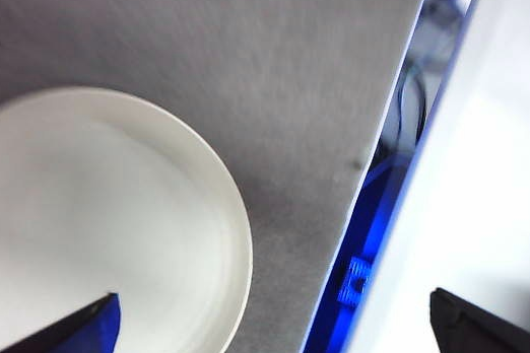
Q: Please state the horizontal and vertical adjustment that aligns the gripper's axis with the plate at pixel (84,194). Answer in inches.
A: Go 4.8 in left and 0.8 in down.
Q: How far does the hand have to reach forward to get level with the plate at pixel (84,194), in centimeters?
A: Something like 17.2 cm.
